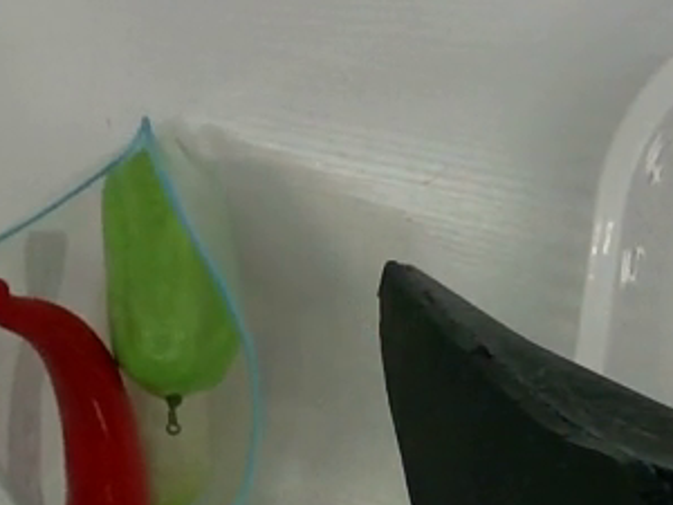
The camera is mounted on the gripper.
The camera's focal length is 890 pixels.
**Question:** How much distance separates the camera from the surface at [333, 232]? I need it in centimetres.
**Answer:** It's roughly 39.0cm from the lens.

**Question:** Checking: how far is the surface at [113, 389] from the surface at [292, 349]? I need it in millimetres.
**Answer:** 106mm

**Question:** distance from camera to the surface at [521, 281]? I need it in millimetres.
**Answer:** About 365mm from the camera.

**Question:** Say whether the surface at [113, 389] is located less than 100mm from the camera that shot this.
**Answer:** no

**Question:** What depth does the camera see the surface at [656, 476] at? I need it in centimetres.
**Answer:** 7.0cm from the camera.

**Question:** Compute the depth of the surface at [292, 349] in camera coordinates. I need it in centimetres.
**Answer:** Looks like 39.3cm.

